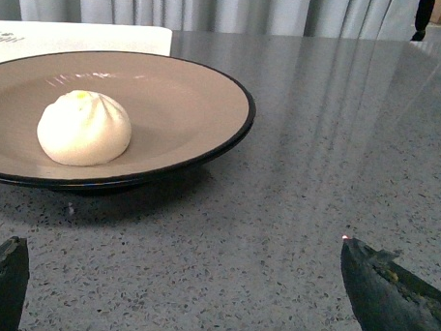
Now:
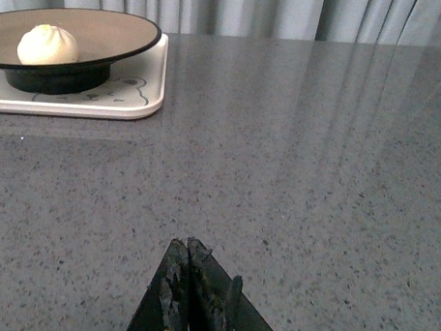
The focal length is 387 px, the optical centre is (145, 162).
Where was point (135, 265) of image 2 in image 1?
hidden
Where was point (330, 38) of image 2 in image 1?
[317, 33]
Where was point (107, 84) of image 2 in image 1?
hidden
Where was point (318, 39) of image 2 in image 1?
[306, 35]
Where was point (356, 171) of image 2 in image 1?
[323, 126]
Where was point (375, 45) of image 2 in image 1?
[357, 41]
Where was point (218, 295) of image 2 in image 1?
on the gripper
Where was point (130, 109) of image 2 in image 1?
hidden
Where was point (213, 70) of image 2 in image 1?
[211, 58]
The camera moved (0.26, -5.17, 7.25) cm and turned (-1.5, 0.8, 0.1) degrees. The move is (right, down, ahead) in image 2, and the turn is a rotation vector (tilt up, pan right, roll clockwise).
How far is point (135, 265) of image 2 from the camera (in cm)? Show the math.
In image 1: hidden, so can't triangulate
Depth by eye ~ 20.7 cm
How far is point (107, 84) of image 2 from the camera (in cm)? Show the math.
In image 1: hidden, so can't triangulate
Depth by eye ~ 42.6 cm
